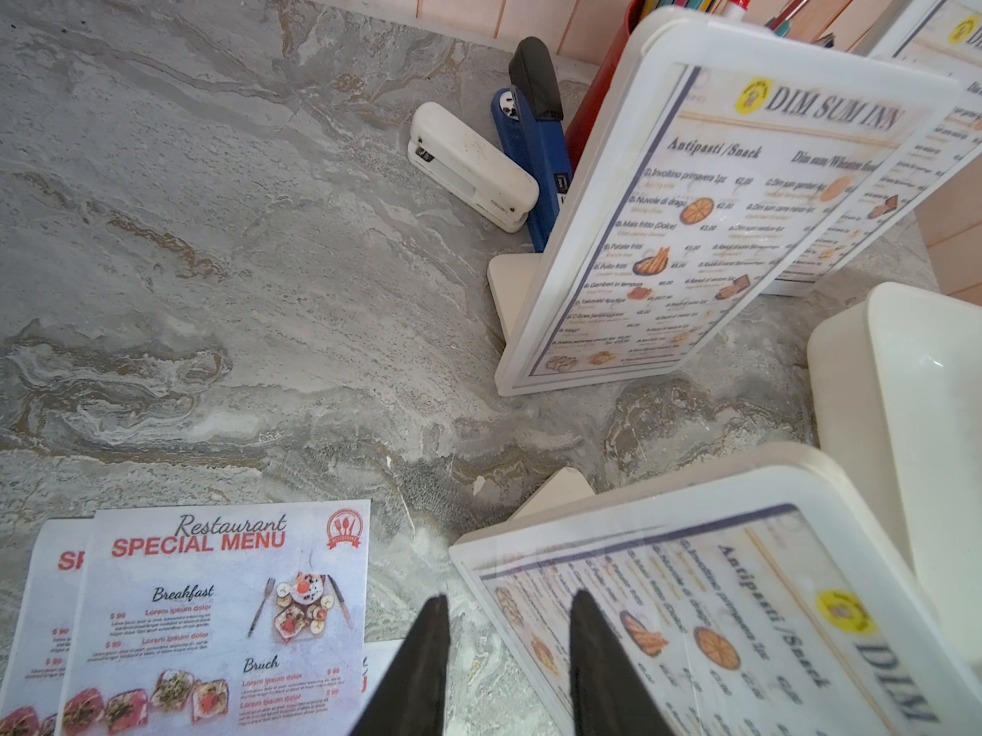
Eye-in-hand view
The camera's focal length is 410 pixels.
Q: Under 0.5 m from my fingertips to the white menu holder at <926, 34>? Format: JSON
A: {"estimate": true}
